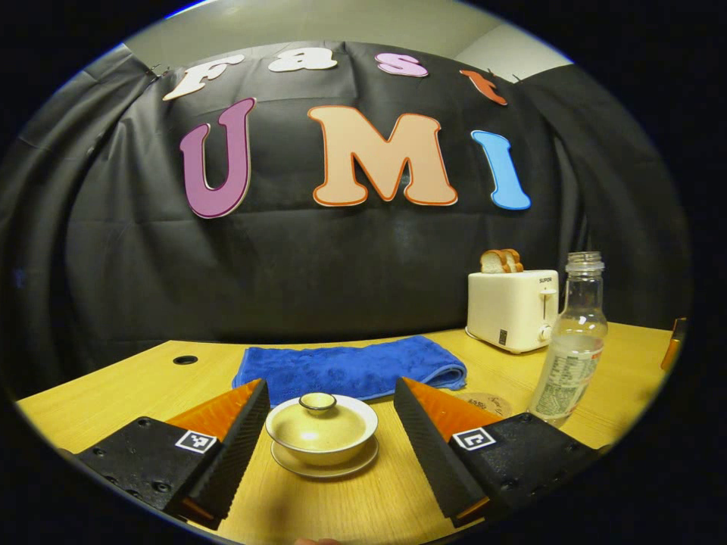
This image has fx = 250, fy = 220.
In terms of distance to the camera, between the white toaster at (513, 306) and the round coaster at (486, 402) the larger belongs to the white toaster.
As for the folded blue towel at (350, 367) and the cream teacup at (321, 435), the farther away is the folded blue towel.
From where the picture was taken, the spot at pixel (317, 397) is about 15.1 centimeters away.
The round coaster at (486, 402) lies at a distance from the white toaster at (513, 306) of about 20.3 centimeters.
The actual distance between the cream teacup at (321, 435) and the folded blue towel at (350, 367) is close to 18.5 centimeters.
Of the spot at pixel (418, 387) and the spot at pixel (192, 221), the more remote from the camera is the spot at pixel (192, 221).
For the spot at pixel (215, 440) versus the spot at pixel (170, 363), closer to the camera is the spot at pixel (215, 440).
